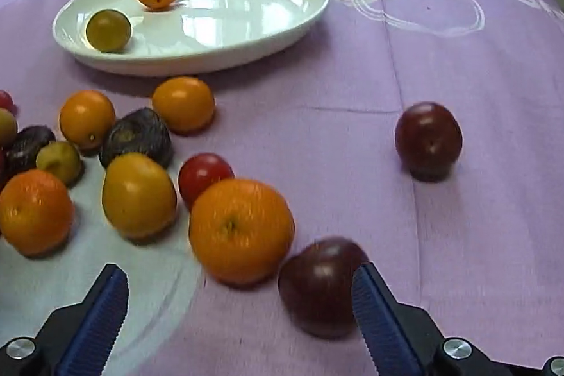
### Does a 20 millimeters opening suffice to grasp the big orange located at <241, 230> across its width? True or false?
False.

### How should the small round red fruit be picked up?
Grip it gently around its sides with light pressure so that it doesn't get squashed or roll away.

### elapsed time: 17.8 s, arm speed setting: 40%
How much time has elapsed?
The elapsed time is 17.8 seconds.

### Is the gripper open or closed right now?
The gripper is open, with its two fingers spread well apart.

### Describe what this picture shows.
Various small fruits, including orange, yellow, red and dark purple ones, lie on a pale purple cloth near a white dish, with two gripper fingers reaching in from the bottom.

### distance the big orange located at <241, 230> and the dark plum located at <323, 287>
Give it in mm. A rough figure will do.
39 millimeters.

